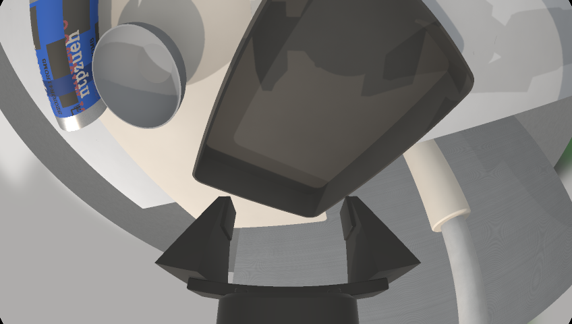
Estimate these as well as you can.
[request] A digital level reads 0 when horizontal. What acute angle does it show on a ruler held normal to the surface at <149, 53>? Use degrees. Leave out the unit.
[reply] 90
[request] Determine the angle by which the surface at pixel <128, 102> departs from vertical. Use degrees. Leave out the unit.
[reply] 31
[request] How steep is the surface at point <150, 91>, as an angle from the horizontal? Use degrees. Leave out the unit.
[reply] 34
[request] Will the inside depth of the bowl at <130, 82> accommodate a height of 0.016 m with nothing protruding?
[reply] Yes
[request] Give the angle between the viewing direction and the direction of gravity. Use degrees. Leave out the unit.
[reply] 47
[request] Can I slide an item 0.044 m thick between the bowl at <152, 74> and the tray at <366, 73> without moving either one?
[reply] No
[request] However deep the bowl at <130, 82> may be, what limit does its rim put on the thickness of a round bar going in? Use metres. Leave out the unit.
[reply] 0.080
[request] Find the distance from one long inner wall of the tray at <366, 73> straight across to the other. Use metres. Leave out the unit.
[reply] 0.136
